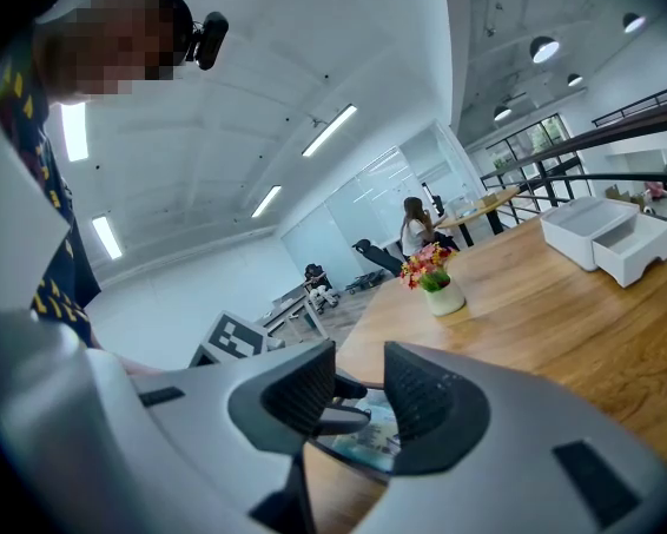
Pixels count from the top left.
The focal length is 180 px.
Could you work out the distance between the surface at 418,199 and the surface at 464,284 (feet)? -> roughly 4.8 feet
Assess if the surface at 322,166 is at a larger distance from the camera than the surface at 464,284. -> yes
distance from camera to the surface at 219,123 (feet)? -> Roughly 6.8 feet from the viewpoint.
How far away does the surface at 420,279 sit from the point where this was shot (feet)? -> About 1.3 feet.
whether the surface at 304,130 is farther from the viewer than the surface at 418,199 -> yes
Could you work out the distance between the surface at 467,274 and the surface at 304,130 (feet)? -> Just about 12.3 feet.
